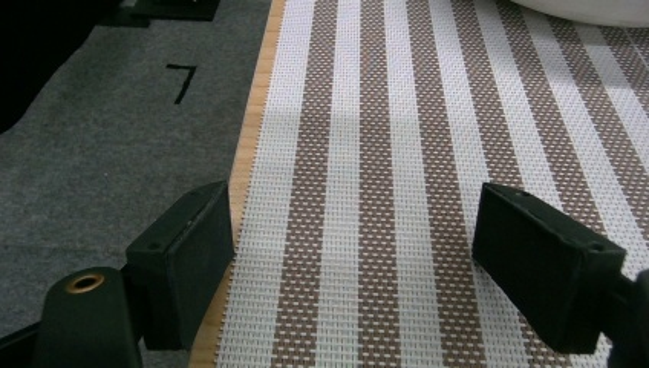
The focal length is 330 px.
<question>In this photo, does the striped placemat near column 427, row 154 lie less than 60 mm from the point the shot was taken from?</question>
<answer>Nope</answer>
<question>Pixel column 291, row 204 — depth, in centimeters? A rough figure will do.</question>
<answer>11 cm</answer>
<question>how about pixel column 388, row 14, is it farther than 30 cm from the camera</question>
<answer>Nope</answer>
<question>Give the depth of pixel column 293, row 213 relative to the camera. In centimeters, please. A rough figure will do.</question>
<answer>11 cm</answer>
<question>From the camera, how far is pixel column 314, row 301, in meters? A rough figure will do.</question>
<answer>0.09 m</answer>
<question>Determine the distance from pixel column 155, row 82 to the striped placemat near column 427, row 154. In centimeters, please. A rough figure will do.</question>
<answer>111 cm</answer>
